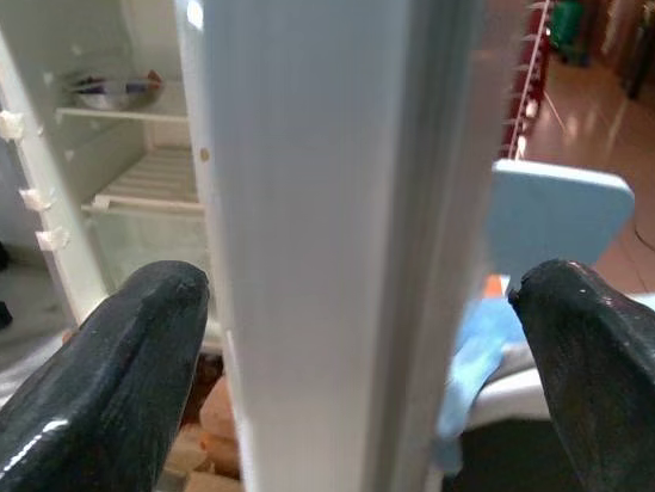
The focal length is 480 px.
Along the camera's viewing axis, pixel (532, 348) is 95 mm out.
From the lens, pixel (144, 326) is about 72 mm away.
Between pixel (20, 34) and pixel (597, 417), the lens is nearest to pixel (597, 417).
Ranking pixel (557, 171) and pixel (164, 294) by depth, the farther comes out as pixel (557, 171).
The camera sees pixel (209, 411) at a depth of 847 mm.
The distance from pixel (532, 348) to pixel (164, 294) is 72 mm.
